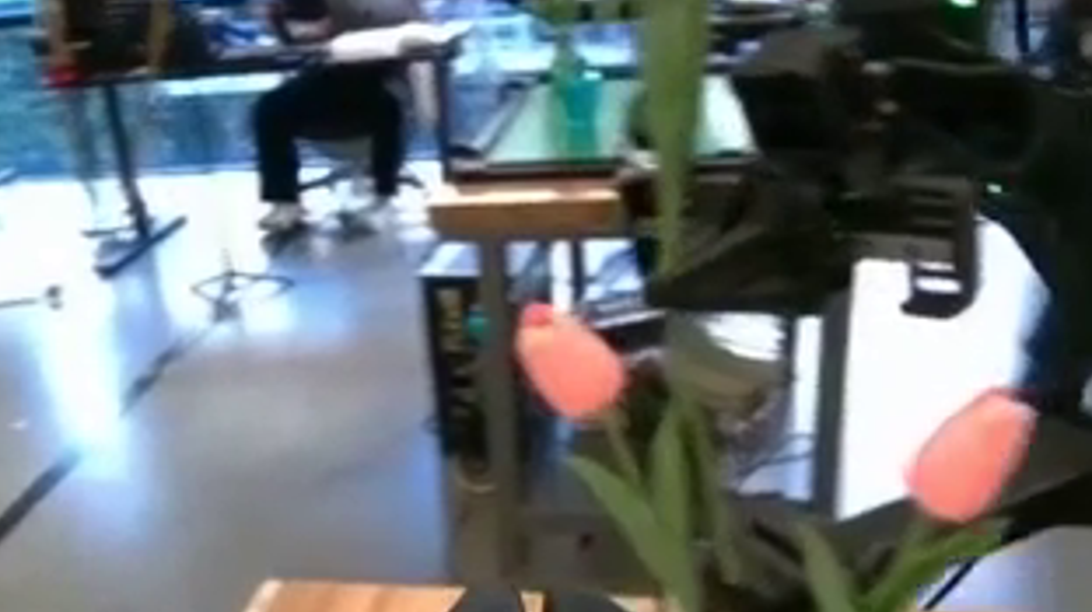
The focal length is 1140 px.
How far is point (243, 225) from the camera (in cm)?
470.4
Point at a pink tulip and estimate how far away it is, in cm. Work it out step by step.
Location: (967, 459)
Opposite edges: (923, 509), (1027, 405)
Span in pixels = √((1027 − 923)² + (509 − 405)²) = 147 px
Physical span ≈ 4.6 cm
Depth = focal length × physical span ÷ span in pixels = 1140 × 4.6 ÷ 147 = 35.7 cm
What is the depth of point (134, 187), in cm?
453.0
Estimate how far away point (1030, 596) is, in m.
2.098
